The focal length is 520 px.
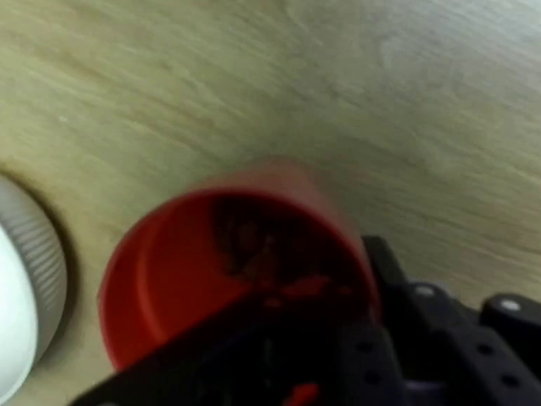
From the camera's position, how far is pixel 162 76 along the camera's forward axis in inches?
10.54

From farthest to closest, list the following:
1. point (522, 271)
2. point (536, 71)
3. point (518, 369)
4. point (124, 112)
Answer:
point (124, 112) > point (522, 271) > point (536, 71) > point (518, 369)

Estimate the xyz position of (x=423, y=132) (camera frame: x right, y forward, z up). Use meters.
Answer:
(0.072, 0.247, 0.033)

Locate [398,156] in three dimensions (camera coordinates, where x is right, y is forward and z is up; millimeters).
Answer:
(61, 252, 22)

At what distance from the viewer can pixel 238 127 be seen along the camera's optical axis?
10.44 inches

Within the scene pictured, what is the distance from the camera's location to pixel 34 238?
0.252m

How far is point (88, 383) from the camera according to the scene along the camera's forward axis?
330mm

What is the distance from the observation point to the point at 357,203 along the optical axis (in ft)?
0.857

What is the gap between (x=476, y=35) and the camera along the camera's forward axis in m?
0.232

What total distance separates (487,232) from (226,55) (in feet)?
0.501

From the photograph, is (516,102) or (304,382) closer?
(304,382)

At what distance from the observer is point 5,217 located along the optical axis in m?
0.238

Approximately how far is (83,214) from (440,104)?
0.202 m

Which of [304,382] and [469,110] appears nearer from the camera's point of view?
[304,382]

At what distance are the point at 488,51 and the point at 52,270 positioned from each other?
0.767 ft

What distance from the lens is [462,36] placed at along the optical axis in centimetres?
23.4

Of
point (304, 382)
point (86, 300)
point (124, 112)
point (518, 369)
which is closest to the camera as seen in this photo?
point (518, 369)

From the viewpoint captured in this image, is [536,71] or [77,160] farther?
[77,160]

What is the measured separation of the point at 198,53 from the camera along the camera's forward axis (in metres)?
0.260

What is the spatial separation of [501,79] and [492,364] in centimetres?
17.5

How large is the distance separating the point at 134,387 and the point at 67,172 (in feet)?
0.747

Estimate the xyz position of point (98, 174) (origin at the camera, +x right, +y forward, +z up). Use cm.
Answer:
(-9.7, 29.0, 1.6)

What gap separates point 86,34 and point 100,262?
0.129 metres
